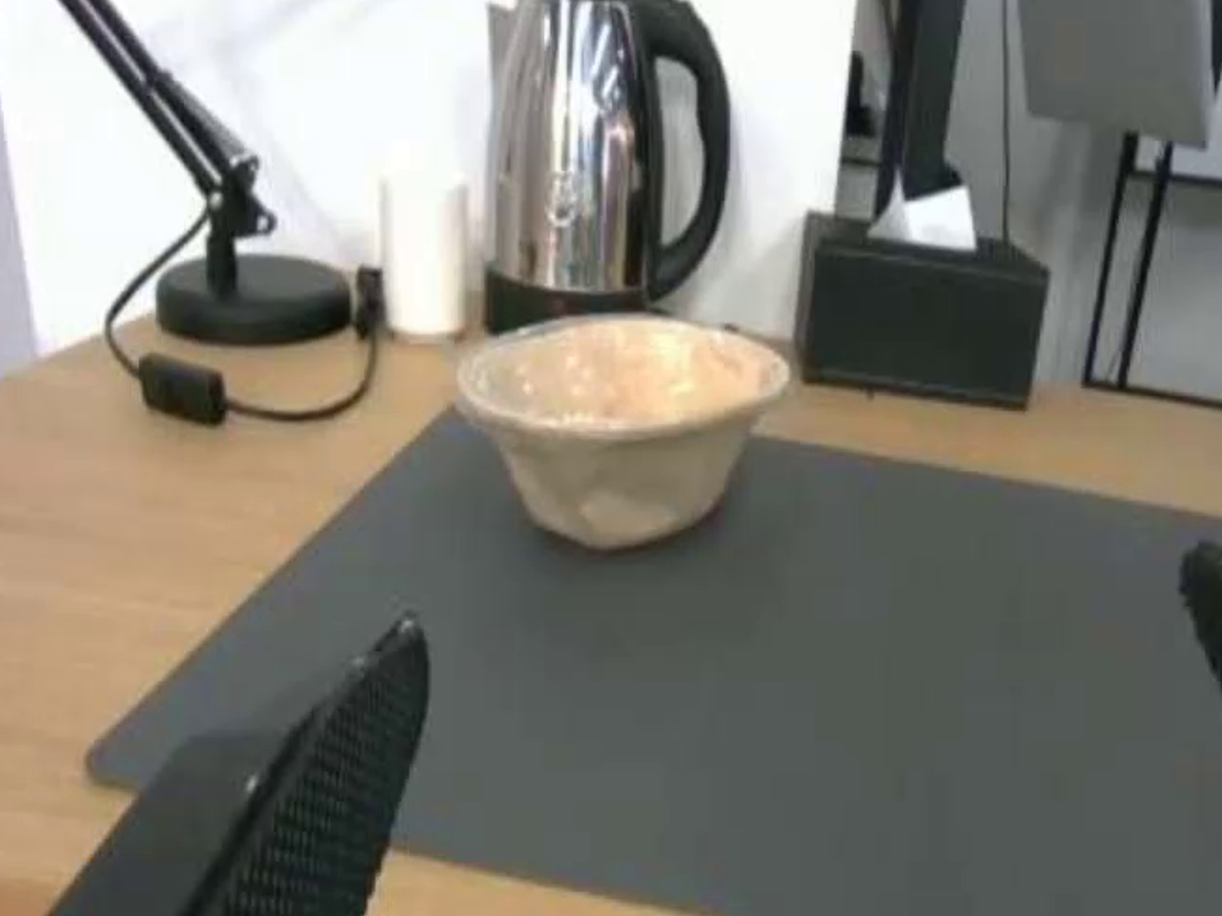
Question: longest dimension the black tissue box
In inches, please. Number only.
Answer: 8.1

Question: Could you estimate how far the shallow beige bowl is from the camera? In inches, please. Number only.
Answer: 17.1

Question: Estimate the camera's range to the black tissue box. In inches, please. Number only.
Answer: 30.4

